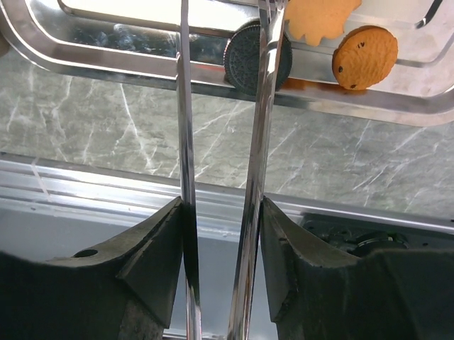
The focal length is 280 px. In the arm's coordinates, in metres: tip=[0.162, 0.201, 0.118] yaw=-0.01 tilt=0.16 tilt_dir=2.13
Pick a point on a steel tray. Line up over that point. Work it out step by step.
Steel tray: pixel (100, 39)
Going straight down, the gripper lands at: (238, 102)
Error right in the image ≈ -0.100 m
Error up in the image ≈ 0.049 m
Image right, in the arm's axes = (cos(yaw), sin(yaw)) = (cos(-0.01), sin(-0.01)) = (1.000, -0.010)
Image up, in the arm's axes = (-sin(yaw), cos(yaw)) = (0.010, 1.000)
Move = error right * image right + error up * image up = -0.100 * (1.000, -0.010) + 0.049 * (0.010, 1.000) = (-0.100, 0.050) m
Goal = tip + move = (0.162, 0.201) + (-0.100, 0.050) = (0.062, 0.251) m
Length of the move = sqrt((-0.100)^2 + 0.050^2) = 0.112 m
Lined up to begin with (within 0.02 m)? 0.112 >= 0.02, so no
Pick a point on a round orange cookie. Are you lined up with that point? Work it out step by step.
Round orange cookie: pixel (364, 58)
Going straight down, the gripper lands at: (238, 102)
Error right in the image ≈ 0.087 m
Error up in the image ≈ 0.043 m
Image right, in the arm's axes = (cos(yaw), sin(yaw)) = (cos(-0.01), sin(-0.01)) = (1.000, -0.010)
Image up, in the arm's axes = (-sin(yaw), cos(yaw)) = (0.010, 1.000)
Move = error right * image right + error up * image up = 0.087 * (1.000, -0.010) + 0.043 * (0.010, 1.000) = (0.087, 0.042) m
Goal = tip + move = (0.162, 0.201) + (0.087, 0.042) = (0.249, 0.243) m
Length of the move = sqrt(0.087^2 + 0.042^2) = 0.097 m
Lined up (within 0.02 m)? 0.097 >= 0.02, so no
